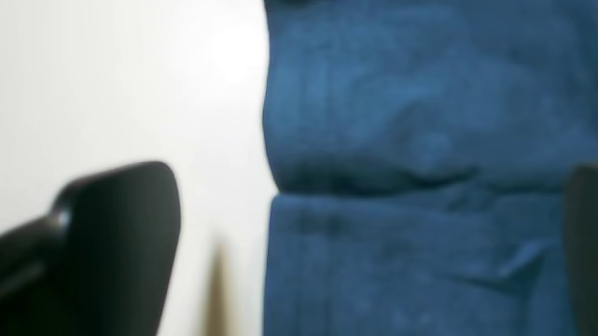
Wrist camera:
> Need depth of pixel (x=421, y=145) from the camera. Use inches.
4.8 inches
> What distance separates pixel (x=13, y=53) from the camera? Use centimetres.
17.4 centimetres
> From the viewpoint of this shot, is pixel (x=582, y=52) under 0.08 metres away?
no
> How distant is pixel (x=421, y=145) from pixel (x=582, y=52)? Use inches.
1.8 inches
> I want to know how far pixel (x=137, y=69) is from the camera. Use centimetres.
15.7 centimetres
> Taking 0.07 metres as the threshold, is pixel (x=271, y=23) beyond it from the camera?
yes
